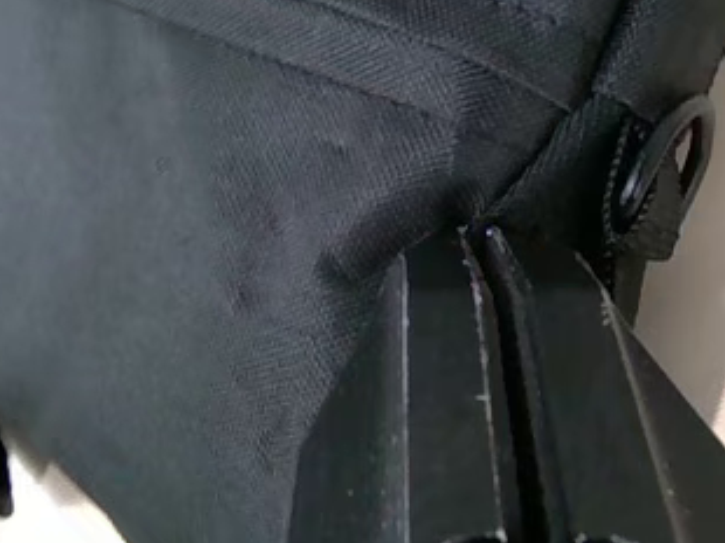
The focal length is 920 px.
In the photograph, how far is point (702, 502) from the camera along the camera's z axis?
6.2 centimetres

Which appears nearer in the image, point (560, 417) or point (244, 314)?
point (560, 417)

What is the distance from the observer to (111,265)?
14.2 cm

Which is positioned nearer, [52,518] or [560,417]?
[560,417]

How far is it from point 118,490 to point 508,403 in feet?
0.326

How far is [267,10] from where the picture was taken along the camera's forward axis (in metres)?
0.114

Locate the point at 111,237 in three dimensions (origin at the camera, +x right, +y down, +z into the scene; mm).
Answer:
(-38, -5, 141)

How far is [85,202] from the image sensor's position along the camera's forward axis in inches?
5.80

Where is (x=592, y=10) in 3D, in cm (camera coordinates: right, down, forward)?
(2.4, -2.8, 9.5)

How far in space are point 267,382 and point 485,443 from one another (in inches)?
2.20

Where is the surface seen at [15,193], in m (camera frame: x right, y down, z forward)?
(-0.062, -0.014, 0.166)

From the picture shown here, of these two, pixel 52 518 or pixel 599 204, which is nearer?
pixel 599 204

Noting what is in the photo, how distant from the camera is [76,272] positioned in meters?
0.150

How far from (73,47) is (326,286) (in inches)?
2.84

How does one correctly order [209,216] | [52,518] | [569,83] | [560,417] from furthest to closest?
[52,518] → [209,216] → [569,83] → [560,417]

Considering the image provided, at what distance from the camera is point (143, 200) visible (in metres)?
0.134

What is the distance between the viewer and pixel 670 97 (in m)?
0.102

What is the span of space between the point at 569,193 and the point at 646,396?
0.110 feet

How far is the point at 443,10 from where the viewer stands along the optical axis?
0.099 meters

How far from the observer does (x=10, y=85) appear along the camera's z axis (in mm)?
167

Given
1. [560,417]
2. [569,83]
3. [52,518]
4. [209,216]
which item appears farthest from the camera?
[52,518]

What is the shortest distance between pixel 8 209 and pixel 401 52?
0.320 feet
